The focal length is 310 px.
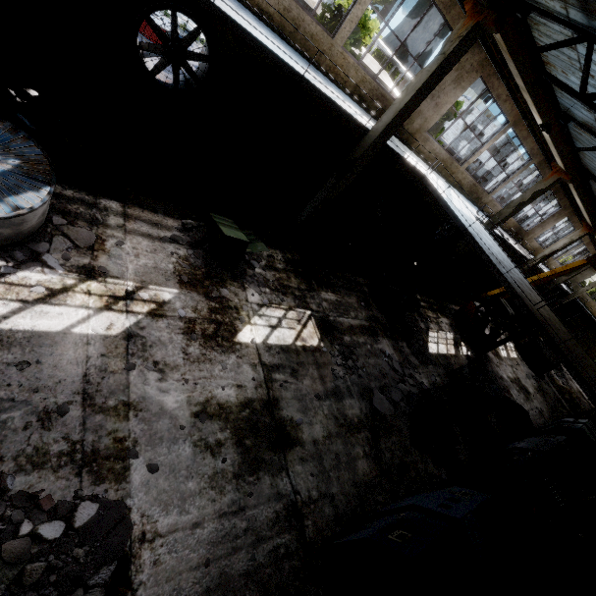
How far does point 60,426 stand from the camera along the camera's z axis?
436 cm

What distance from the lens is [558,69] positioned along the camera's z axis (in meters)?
12.2

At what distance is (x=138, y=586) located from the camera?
3.90 metres

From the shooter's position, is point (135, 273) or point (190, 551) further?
point (135, 273)

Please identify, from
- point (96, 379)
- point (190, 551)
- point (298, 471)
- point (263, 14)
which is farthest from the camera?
point (263, 14)

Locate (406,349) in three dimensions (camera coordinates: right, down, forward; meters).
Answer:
(4.16, 1.96, 11.90)

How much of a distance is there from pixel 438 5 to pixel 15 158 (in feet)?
41.2

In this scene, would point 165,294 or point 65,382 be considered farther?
point 165,294

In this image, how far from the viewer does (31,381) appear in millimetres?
4466

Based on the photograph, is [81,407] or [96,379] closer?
[81,407]

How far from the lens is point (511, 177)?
18.3 meters

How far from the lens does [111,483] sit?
4.33 m

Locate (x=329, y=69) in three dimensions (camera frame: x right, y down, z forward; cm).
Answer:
(107, -777, 1077)

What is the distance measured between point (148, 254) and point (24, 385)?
11.3 feet

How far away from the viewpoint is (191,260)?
7.71 m

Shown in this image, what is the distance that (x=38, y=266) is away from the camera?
5.44 metres

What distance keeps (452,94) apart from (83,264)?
14.6m

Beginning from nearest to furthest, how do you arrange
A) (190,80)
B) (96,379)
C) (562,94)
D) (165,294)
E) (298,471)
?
(96,379), (298,471), (165,294), (190,80), (562,94)

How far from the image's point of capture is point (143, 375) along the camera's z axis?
17.8 ft

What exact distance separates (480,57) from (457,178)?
19.6ft

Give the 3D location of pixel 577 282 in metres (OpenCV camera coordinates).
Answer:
(32.24, -1.77, 35.75)

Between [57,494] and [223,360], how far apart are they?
3219 millimetres

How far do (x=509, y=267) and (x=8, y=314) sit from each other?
1451cm
